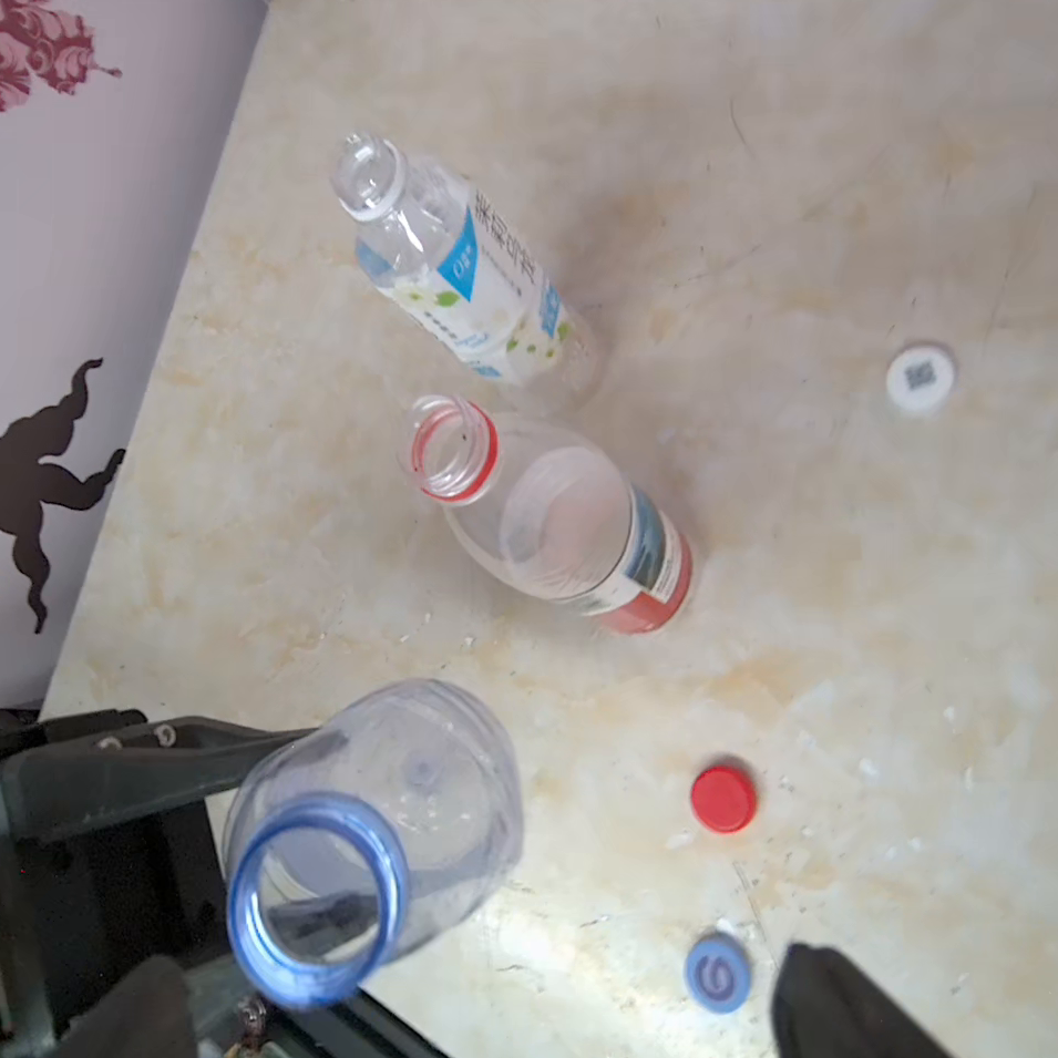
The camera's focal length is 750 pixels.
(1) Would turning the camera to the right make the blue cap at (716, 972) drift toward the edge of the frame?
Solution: No.
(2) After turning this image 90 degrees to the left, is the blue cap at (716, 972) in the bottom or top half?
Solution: Top.
